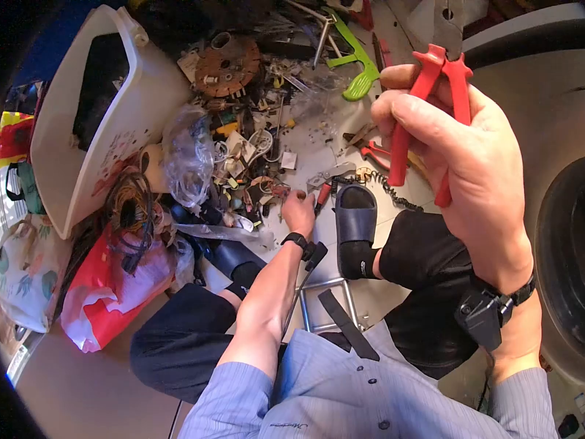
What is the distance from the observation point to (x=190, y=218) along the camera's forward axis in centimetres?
60.2

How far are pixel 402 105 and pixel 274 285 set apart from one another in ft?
1.096

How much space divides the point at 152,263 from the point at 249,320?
38.2cm

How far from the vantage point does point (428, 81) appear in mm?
102

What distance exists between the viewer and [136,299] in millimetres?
407

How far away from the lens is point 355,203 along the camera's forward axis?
56.2 centimetres

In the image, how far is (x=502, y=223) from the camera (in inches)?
3.45

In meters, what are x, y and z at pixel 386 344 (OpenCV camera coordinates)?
(0.163, 0.225, 0.334)

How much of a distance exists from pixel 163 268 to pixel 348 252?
511mm

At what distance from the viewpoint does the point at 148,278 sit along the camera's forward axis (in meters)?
0.485

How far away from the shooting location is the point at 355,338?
0.356m

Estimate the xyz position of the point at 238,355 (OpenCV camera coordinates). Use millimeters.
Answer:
(-78, 183, 260)

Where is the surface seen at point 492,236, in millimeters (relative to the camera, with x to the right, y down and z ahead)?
(121, 9, 97)

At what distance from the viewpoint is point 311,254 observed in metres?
0.471

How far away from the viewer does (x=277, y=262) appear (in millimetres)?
421
